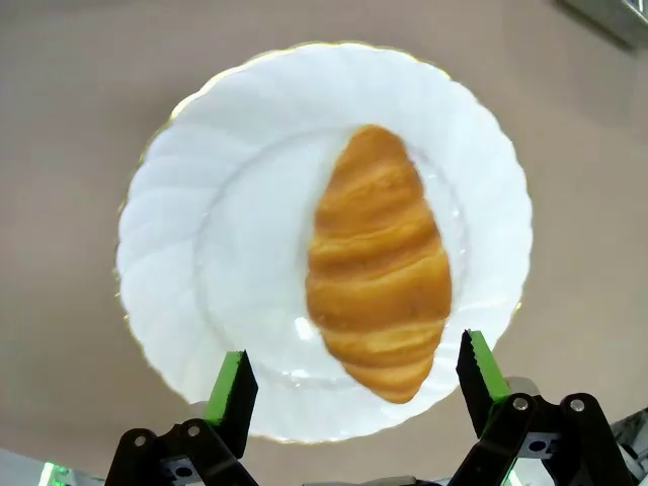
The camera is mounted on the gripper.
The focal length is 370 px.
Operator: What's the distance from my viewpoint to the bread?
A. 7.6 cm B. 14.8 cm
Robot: B
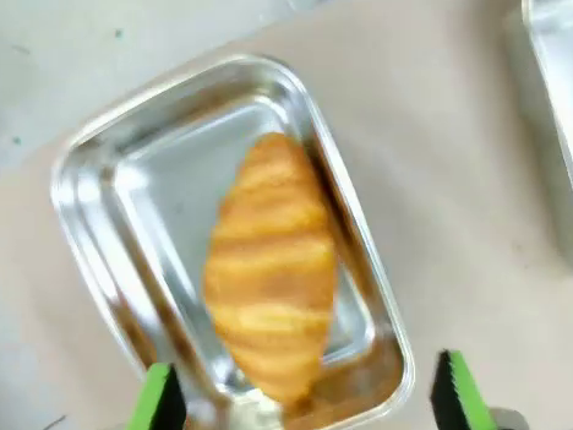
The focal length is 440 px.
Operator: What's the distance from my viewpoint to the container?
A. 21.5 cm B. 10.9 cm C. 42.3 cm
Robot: A
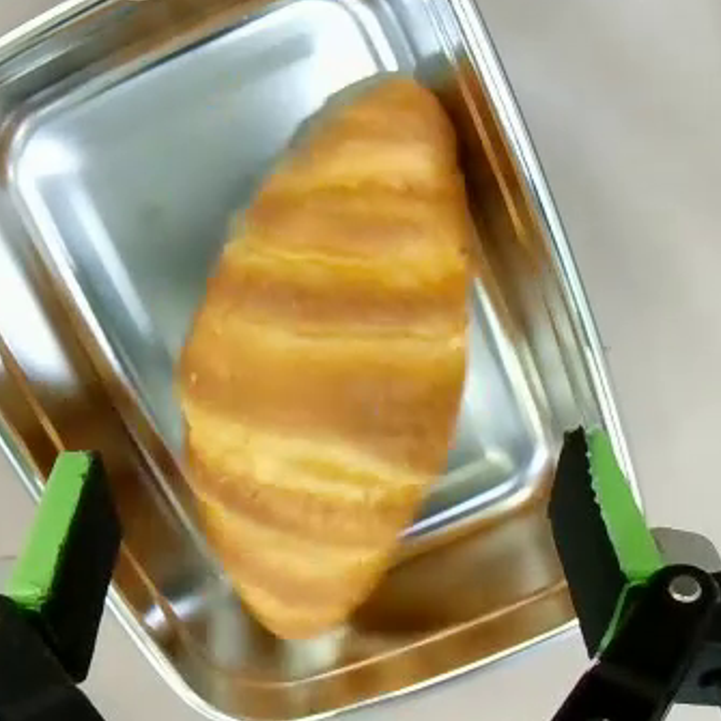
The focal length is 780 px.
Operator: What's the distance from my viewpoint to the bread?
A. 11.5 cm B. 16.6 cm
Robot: B
